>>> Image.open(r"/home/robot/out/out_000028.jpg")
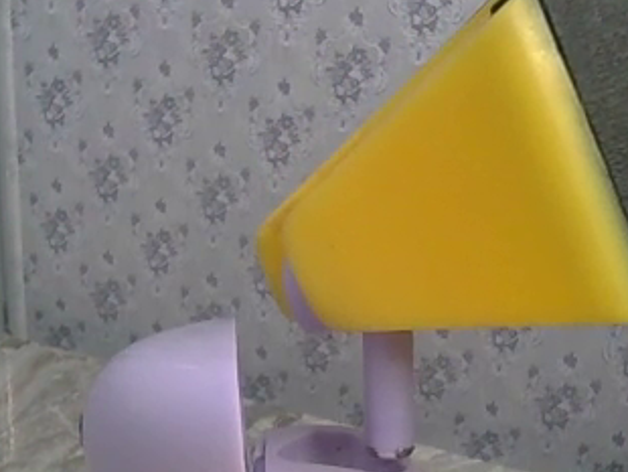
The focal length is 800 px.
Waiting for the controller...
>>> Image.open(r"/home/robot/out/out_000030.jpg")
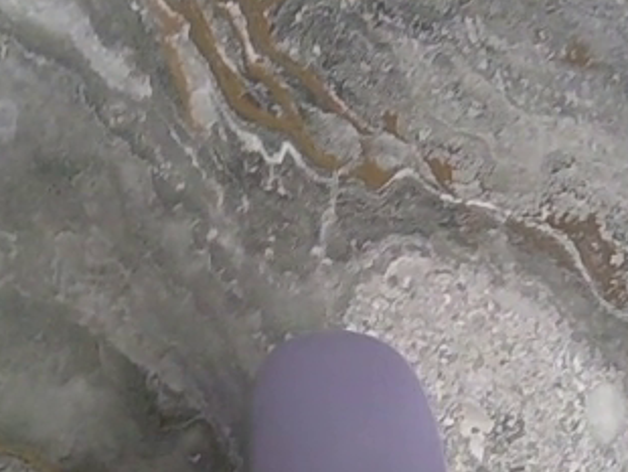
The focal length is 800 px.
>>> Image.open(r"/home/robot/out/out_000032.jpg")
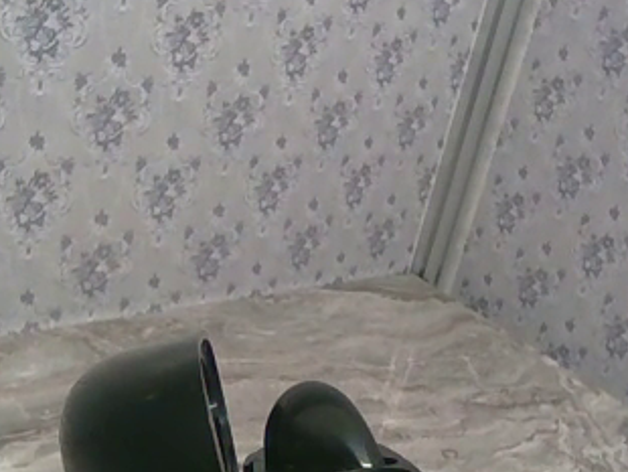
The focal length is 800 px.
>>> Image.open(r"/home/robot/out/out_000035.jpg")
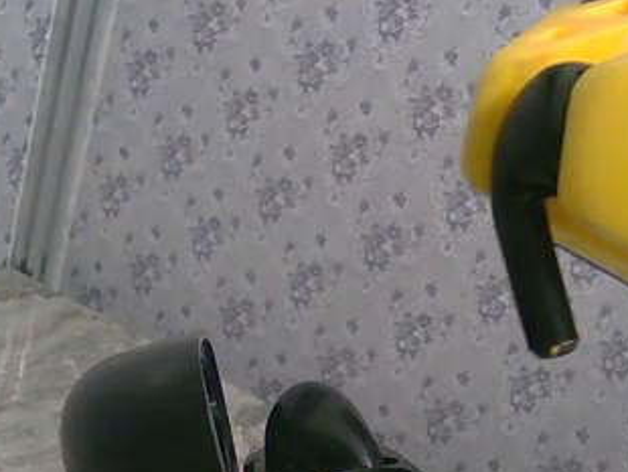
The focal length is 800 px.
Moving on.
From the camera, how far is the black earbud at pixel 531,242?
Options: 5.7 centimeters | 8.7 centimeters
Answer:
8.7 centimeters
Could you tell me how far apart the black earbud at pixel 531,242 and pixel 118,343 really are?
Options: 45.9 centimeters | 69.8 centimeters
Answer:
69.8 centimeters
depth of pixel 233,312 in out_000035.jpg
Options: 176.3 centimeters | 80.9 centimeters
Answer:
80.9 centimeters
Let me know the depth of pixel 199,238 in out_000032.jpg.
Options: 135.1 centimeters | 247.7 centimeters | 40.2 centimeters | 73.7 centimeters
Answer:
73.7 centimeters
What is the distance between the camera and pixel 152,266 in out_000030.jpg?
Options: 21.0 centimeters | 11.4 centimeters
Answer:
11.4 centimeters
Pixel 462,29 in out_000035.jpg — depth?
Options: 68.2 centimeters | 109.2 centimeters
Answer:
68.2 centimeters
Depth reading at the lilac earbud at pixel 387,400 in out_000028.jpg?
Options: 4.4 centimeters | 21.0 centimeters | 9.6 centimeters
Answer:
9.6 centimeters
